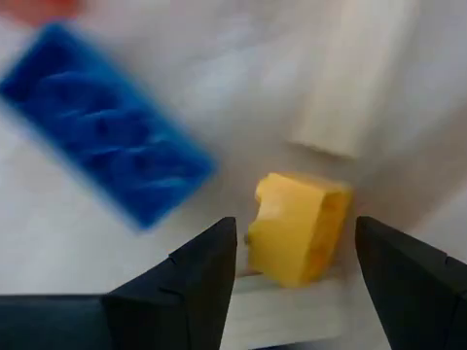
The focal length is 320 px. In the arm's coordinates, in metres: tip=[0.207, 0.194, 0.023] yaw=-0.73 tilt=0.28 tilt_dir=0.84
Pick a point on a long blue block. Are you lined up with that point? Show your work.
Long blue block: pixel (99, 121)
Going straight down, the gripper lands at: (295, 232)
Offset right in the picture ≈ -0.062 m
Offset up in the picture ≈ 0.038 m
Picture right, in the arm's axes = (cos(yaw), sin(yaw)) = (cos(-0.73), sin(-0.73)) = (0.745, -0.667)
Picture up, in the arm's axes = (-sin(yaw), cos(yaw)) = (0.667, 0.745)
Move = offset right × picture right + offset up × picture up = -0.062 × (0.745, -0.667) + 0.038 × (0.667, 0.745) = (-0.021, 0.070) m
New position = tip + move = (0.207, 0.194) + (-0.021, 0.070) = (0.186, 0.264) m
Distance to move = √((-0.021)² + 0.070²) = 0.073 m
Lined up (within 0.02 m)? 0.073 ≥ 0.02, so no
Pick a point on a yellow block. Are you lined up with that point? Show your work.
Yellow block: pixel (298, 226)
Going straight down, the gripper lands at: (295, 232)
Offset right in the picture ≈ 0.000 m
Offset up in the picture ≈ 0.006 m
Picture right, in the arm's axes = (cos(yaw), sin(yaw)) = (cos(-0.73), sin(-0.73)) = (0.745, -0.667)
Picture up, in the arm's axes = (-sin(yaw), cos(yaw)) = (0.667, 0.745)
Move = offset right × picture right + offset up × picture up = 0.000 × (0.745, -0.667) + 0.006 × (0.667, 0.745) = (0.004, 0.004) m
New position = tip + move = (0.207, 0.194) + (0.004, 0.004) = (0.211, 0.198) m
Distance to move = √(0.004² + 0.004²) = 0.006 m
Lined up (within 0.02 m)? 0.006 < 0.02, so yes
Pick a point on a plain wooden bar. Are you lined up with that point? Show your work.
Plain wooden bar: pixel (351, 78)
Going straight down, the gripper lands at: (295, 232)
Offset right in the picture ≈ 0.019 m
Offset up in the picture ≈ 0.053 m
Picture right, in the arm's axes = (cos(yaw), sin(yaw)) = (cos(-0.73), sin(-0.73)) = (0.745, -0.667)
Picture up, in the arm's axes = (-sin(yaw), cos(yaw)) = (0.667, 0.745)
Move = offset right × picture right + offset up × picture up = 0.019 × (0.745, -0.667) + 0.053 × (0.667, 0.745) = (0.050, 0.027) m
New position = tip + move = (0.207, 0.194) + (0.050, 0.027) = (0.257, 0.221) m
Distance to move = √(0.050² + 0.027²) = 0.057 m
Lined up (within 0.02 m)? 0.057 ≥ 0.02, so no
